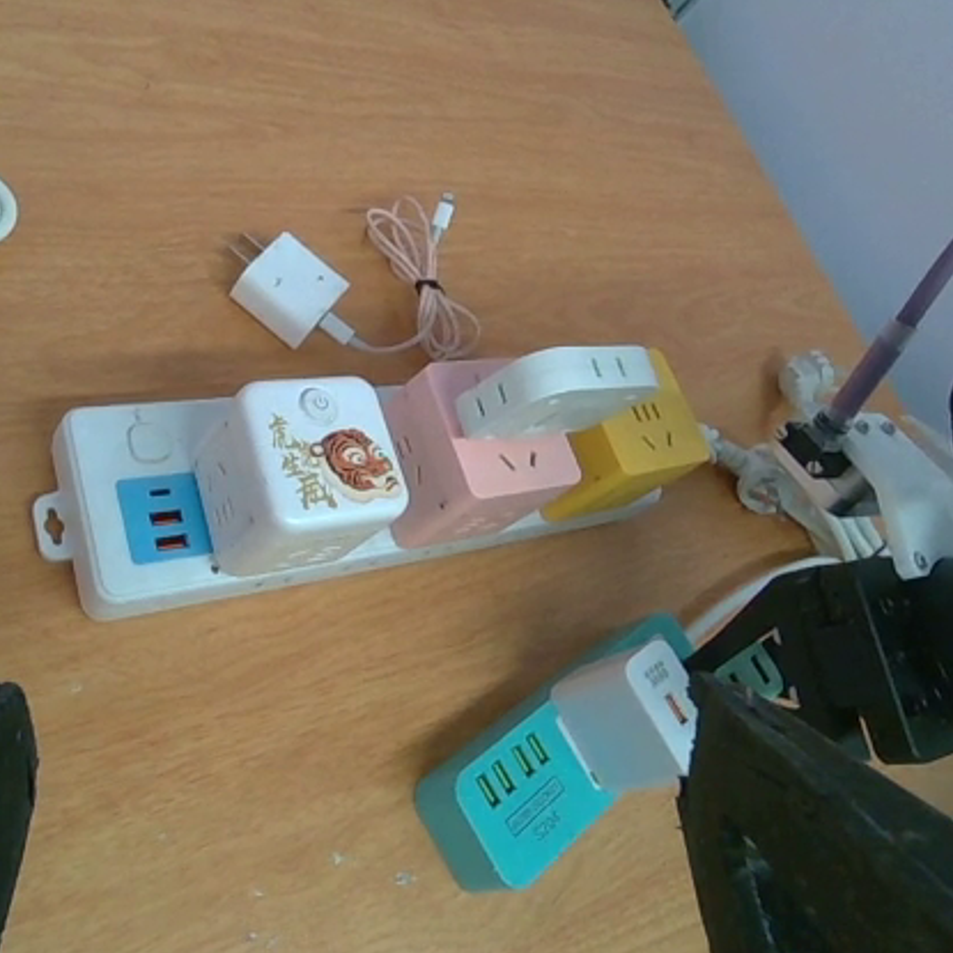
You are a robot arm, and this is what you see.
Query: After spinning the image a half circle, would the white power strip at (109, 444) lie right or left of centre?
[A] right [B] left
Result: [A]
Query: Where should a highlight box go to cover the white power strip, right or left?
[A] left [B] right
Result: [A]
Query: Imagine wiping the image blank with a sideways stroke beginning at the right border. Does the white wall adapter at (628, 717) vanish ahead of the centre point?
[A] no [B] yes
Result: [B]
